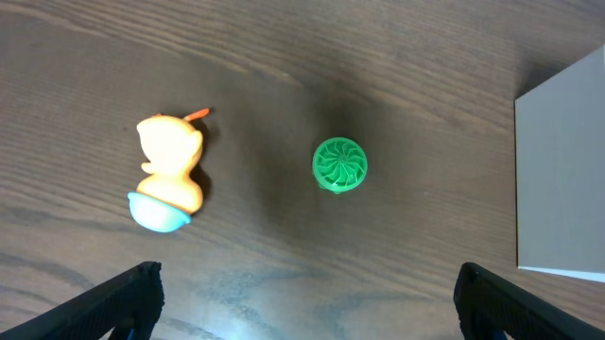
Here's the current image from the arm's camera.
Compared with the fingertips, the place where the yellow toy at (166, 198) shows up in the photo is higher.
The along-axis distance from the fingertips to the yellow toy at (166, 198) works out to 14.4 centimeters.
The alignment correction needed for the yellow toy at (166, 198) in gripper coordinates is 11.3 centimeters to the left and 5.9 centimeters down.
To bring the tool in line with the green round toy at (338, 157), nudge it right.
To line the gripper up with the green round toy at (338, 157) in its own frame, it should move 3.2 centimeters to the right and 4.2 centimeters down.
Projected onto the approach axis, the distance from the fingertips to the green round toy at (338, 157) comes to 19.1 centimeters.
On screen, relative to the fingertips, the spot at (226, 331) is lower.
